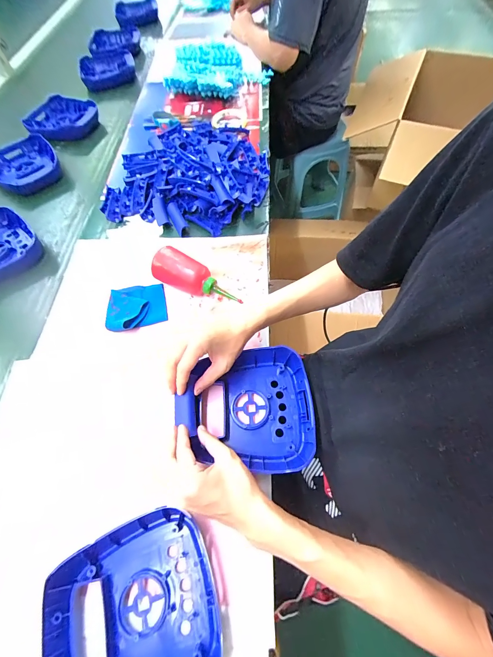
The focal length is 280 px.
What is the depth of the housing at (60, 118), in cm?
77.0
